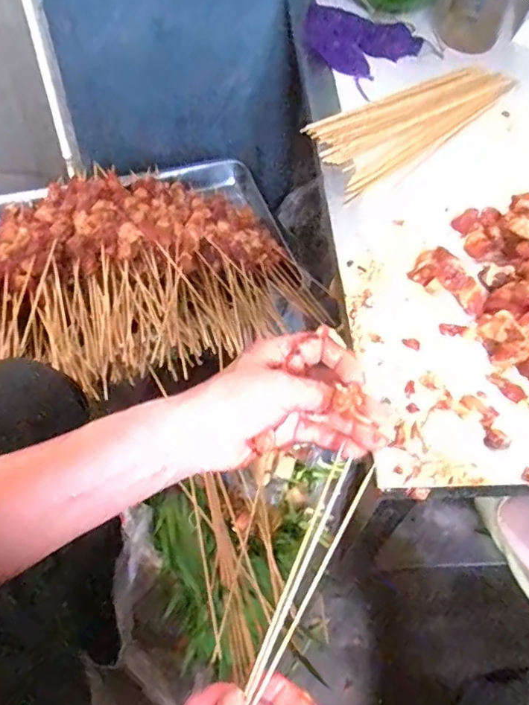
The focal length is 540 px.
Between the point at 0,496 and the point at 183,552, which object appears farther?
the point at 183,552

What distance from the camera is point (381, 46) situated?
0.721 metres

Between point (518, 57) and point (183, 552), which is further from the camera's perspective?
point (518, 57)

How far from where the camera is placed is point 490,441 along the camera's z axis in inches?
15.67

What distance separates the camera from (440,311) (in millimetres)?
470

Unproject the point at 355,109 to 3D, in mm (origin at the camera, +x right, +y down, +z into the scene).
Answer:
(109, -289, 647)

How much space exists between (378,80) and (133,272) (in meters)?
0.391

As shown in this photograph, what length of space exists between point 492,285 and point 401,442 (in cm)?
18.2

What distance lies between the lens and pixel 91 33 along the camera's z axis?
95.1 centimetres

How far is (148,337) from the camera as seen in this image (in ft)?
2.126

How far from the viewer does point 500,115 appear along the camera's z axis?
657 mm

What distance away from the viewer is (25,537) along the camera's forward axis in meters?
0.324

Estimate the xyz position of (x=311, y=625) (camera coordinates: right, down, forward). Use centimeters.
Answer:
(6.7, 39.4, 77.7)

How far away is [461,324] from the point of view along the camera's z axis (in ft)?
1.512

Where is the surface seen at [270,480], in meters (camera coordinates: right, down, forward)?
(0.008, 0.157, 0.663)

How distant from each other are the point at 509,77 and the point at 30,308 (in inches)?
26.24

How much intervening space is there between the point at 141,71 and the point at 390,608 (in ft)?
3.243

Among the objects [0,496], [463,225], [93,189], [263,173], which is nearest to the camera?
[0,496]

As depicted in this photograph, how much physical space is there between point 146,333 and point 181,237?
0.136 m

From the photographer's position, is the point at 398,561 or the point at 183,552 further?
the point at 398,561

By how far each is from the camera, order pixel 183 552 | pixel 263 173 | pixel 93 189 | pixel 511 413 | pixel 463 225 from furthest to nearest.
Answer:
1. pixel 263 173
2. pixel 93 189
3. pixel 183 552
4. pixel 463 225
5. pixel 511 413

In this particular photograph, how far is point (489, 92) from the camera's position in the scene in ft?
2.232

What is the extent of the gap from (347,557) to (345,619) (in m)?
0.085
